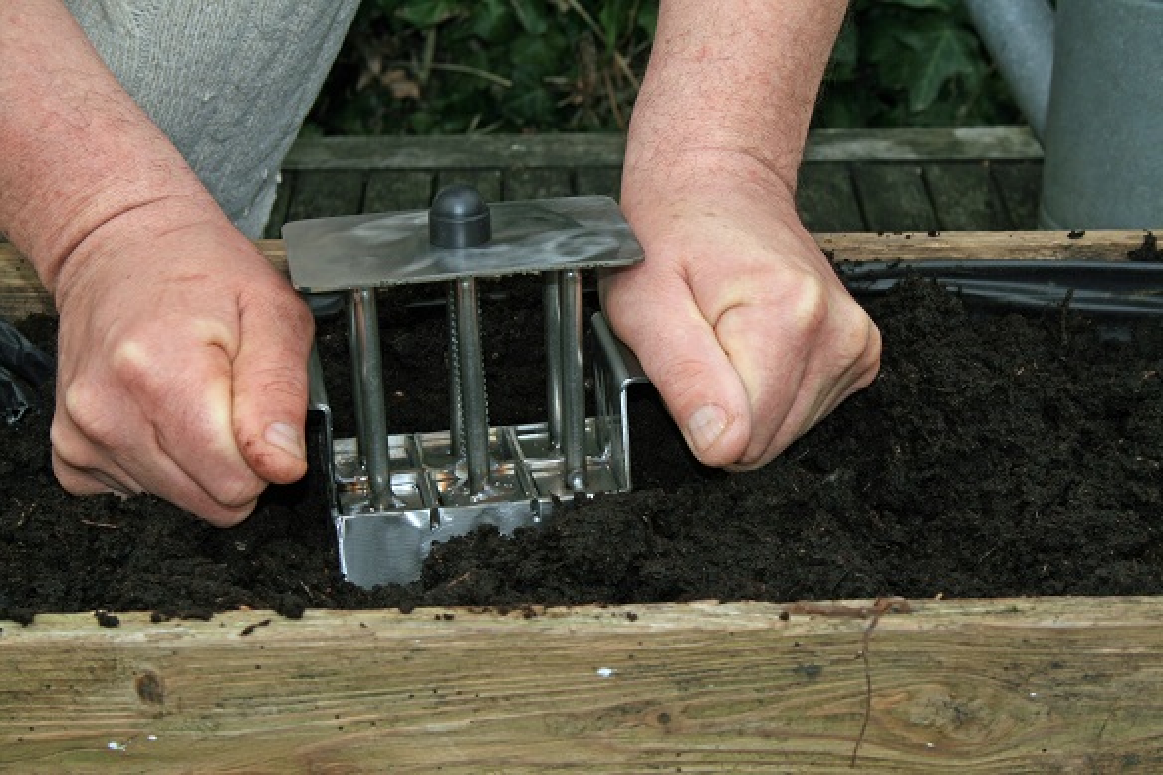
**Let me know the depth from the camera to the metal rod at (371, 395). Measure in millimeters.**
Roughly 894 mm.

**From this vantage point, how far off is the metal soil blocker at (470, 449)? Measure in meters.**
Approximately 0.904 m.

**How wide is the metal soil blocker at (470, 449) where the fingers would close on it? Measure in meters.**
roughly 0.117 m

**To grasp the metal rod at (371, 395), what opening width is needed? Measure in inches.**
I'd estimate 0.4 in.

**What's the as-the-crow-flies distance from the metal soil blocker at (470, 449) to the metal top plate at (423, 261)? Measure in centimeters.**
approx 7.6 cm

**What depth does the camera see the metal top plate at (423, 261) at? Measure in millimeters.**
Its depth is about 860 mm.

